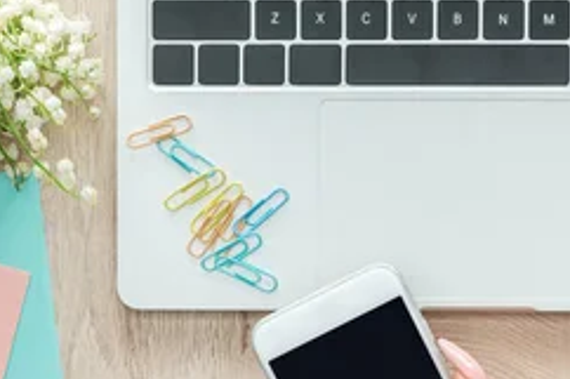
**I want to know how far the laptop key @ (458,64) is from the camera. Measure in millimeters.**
I'd say 844 mm.

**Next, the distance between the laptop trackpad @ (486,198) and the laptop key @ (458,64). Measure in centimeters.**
Approximately 5.6 cm.

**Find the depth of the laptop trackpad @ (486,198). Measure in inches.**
About 33.3 in.

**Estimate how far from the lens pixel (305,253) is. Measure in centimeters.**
The depth is 85.0 cm.

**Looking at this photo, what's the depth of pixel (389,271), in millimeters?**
The depth is 818 mm.

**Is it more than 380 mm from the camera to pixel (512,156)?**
yes

